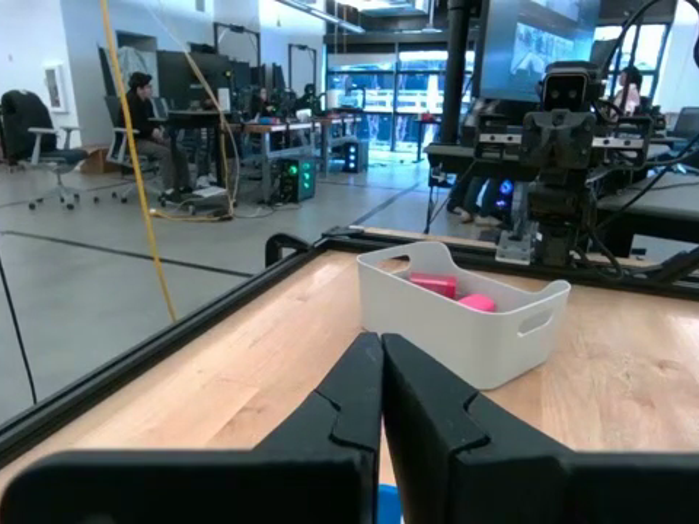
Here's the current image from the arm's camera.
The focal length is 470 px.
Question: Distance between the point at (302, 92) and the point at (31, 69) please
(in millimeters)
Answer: 3115mm

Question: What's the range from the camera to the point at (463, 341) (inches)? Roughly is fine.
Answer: 17in

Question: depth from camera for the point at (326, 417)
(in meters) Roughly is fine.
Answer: 0.07m

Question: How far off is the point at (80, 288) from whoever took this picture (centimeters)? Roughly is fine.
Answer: 279cm

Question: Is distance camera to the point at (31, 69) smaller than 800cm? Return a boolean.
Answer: true

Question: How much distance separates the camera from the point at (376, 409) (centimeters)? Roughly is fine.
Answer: 7cm

